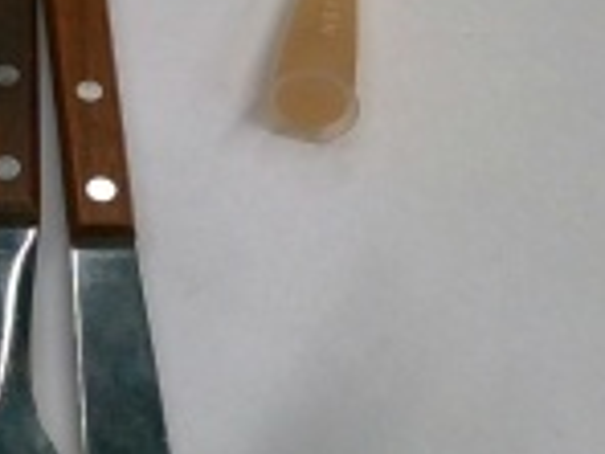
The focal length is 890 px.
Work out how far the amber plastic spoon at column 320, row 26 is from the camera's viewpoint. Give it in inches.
8.4 inches
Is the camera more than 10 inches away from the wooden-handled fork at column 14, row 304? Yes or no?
no
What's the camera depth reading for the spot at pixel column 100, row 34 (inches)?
7.9 inches
